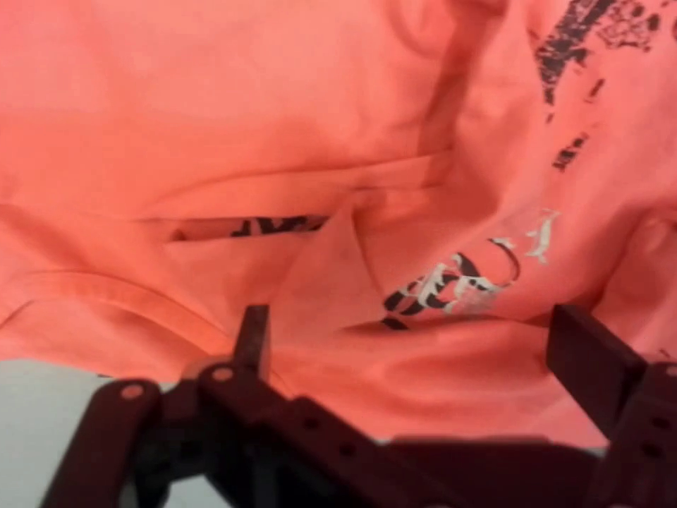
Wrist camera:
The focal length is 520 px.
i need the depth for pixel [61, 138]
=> 20.5 centimeters
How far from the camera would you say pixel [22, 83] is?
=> 19.6 centimeters
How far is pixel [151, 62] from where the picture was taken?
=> 20.7 centimeters
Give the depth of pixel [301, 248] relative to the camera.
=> 23.0 centimeters
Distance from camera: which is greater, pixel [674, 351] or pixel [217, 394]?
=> pixel [674, 351]
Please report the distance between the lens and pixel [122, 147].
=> 21.3 centimeters
